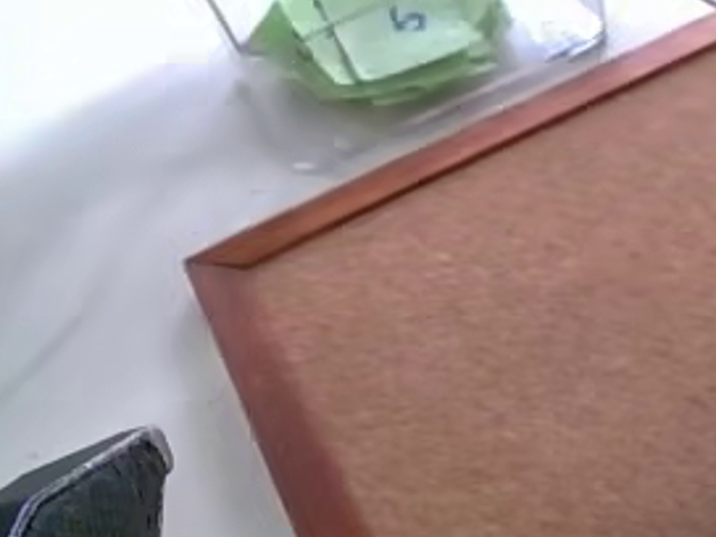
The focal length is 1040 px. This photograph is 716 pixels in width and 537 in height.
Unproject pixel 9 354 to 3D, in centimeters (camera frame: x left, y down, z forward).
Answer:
(12.3, 3.1, 37.1)

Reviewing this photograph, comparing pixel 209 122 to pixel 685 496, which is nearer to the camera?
pixel 685 496

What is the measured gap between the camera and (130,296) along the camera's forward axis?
38.1cm

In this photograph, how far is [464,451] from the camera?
287 millimetres

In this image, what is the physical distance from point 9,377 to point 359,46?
18.1 centimetres

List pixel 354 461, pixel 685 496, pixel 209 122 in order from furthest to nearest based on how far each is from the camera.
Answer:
pixel 209 122, pixel 354 461, pixel 685 496

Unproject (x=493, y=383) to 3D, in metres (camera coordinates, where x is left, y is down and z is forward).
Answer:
(-0.040, 0.034, 0.302)

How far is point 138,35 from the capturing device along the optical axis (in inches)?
20.23

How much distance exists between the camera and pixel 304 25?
424 mm

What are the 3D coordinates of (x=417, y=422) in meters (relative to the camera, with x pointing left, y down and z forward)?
(-0.017, 0.045, 0.298)

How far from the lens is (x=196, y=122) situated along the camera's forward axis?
452 millimetres

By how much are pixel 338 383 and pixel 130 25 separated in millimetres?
276

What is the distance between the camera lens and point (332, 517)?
0.282 m

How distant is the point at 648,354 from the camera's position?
296 mm

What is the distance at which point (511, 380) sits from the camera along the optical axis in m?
0.301

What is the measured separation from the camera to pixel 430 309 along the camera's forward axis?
330mm

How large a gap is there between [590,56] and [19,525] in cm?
37.6

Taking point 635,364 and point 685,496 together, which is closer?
point 685,496

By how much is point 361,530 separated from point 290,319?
0.284 ft

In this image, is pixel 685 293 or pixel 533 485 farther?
pixel 685 293

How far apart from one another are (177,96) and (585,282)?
0.739ft

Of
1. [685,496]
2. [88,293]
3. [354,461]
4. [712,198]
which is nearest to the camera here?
[685,496]

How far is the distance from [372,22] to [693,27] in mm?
125
